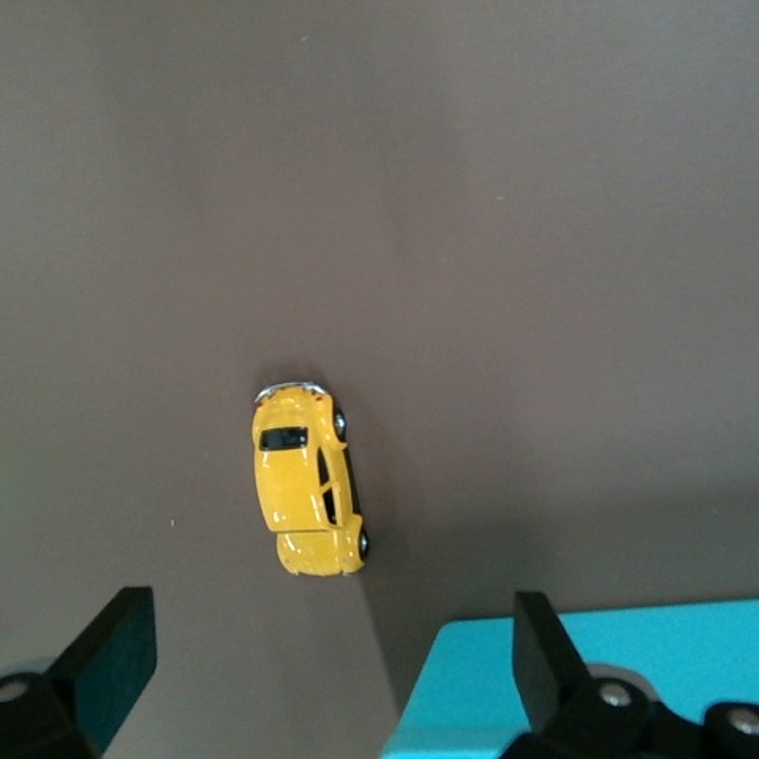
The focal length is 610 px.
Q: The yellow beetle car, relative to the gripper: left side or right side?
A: Left.
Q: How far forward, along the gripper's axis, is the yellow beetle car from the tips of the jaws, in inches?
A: 5.3 inches.
